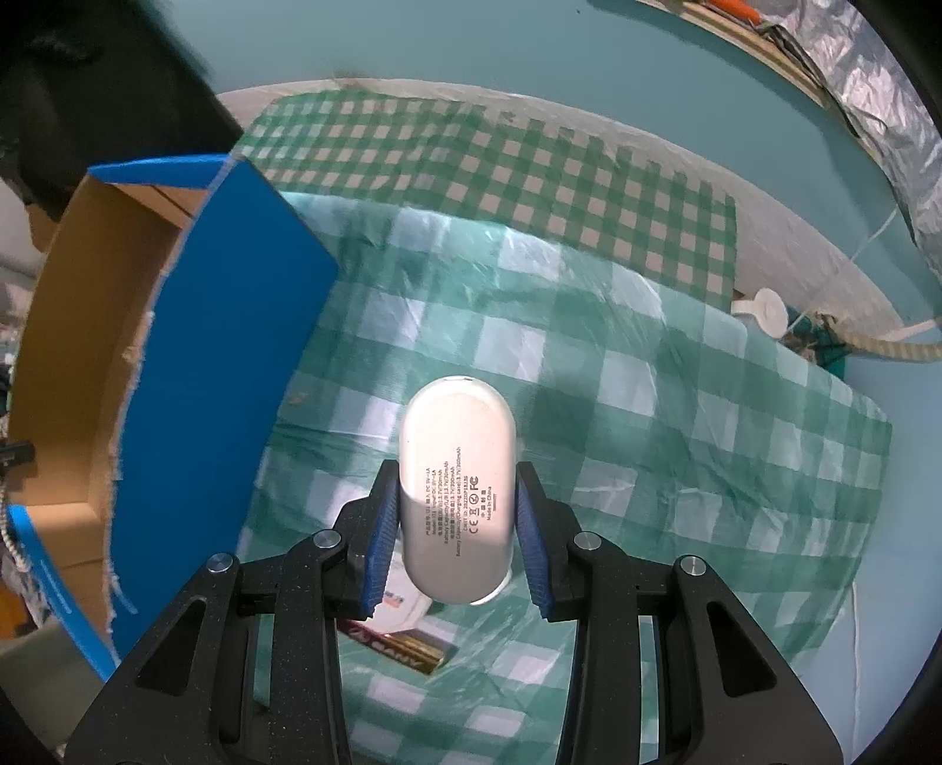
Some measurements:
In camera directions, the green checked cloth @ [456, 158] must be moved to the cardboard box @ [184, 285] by 9.8 cm left, 36.9 cm down and 46.9 cm back.
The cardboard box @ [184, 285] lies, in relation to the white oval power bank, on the left side of it in the image.
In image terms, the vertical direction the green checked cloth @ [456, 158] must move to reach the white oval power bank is down.
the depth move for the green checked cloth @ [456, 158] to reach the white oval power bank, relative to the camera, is closer
